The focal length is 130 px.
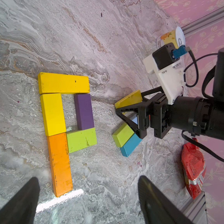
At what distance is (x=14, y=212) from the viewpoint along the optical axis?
5.8 cm

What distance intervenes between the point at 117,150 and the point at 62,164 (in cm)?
14.1

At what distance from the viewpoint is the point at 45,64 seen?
0.649 ft

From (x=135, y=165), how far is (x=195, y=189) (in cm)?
29.8

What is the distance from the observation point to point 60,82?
201 mm

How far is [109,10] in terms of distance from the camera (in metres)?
0.32

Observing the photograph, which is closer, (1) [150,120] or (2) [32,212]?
(2) [32,212]

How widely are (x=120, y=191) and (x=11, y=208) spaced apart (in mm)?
279

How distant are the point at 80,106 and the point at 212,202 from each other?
781 mm

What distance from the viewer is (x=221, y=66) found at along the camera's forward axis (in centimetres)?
19.1

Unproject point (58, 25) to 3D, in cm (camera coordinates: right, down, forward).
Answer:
(-9.7, -14.9, 22.1)

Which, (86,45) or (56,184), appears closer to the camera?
(56,184)

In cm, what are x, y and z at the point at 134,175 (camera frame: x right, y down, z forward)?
(5.2, 14.8, 34.3)

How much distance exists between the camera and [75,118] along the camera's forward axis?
23.4cm

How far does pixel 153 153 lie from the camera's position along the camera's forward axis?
41.3 centimetres

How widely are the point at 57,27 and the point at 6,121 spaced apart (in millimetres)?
175

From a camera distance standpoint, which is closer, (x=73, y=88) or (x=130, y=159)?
(x=73, y=88)

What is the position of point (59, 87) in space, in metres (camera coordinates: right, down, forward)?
(-0.086, -0.037, 0.199)

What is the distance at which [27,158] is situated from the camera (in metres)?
0.17

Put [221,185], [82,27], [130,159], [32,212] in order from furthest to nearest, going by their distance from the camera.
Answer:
[221,185] > [130,159] > [82,27] > [32,212]

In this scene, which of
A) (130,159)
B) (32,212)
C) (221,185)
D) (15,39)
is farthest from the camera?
(221,185)

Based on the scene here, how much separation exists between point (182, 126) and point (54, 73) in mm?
237

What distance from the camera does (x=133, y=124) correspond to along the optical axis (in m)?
0.28
